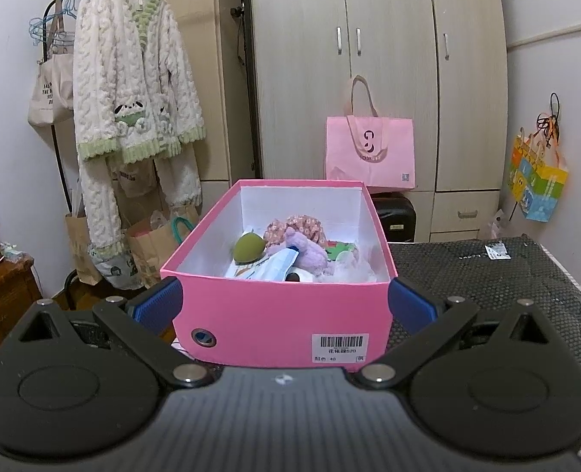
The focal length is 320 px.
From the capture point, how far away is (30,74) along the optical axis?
0.920m

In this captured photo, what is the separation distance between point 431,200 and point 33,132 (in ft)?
5.811

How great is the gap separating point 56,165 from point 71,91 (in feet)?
1.409

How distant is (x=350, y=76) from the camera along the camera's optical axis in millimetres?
1060

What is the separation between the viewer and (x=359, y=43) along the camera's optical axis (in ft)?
3.296

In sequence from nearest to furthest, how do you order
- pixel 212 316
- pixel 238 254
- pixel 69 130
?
pixel 212 316
pixel 238 254
pixel 69 130

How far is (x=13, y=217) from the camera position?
38.89 inches

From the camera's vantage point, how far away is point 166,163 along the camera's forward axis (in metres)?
1.227

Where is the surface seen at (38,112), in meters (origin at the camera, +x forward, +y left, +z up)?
(0.983, 1.082, 0.498)

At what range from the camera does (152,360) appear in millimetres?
64

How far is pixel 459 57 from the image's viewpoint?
0.986 m

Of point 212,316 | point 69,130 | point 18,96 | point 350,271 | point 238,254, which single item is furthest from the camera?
point 69,130

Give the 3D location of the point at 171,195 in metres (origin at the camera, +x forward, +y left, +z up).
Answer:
(1.295, 0.506, 0.166)

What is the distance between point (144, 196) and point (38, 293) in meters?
0.713

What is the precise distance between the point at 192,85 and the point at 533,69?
134.3 centimetres

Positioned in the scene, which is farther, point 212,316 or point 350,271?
point 350,271

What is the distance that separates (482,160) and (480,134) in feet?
0.361

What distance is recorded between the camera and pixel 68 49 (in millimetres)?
941

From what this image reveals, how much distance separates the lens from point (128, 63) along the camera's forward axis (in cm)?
82.1

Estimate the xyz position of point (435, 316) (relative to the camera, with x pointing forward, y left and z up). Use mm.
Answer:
(95, -47, -27)

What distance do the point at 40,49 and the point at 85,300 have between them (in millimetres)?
1266

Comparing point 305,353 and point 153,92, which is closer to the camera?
point 305,353

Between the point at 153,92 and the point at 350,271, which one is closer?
the point at 350,271
